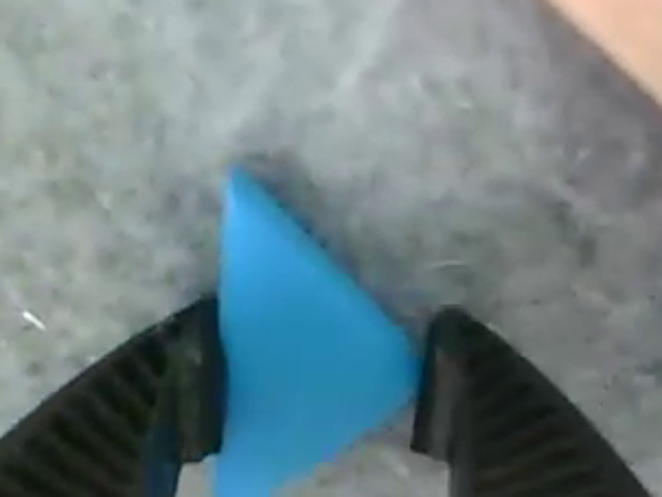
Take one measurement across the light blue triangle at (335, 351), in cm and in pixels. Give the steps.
Physical span ≈ 2.4 cm
Edge pixels: (222, 347), (417, 355)
Span in pixels = √((417 - 222)² + (355 - 347)²) = 195 px
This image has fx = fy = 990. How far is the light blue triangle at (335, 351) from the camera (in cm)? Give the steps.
Distance from the camera = focal length × physical span / span in pixels = 990 × 2.4 / 195 = 12.2 cm
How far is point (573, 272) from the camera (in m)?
0.120
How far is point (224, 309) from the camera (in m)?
0.115
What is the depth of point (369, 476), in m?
0.134
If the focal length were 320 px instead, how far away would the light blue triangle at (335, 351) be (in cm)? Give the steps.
Distance from the camera = focal length × physical span / span in pixels = 320 × 2.4 / 195 = 3.9 cm
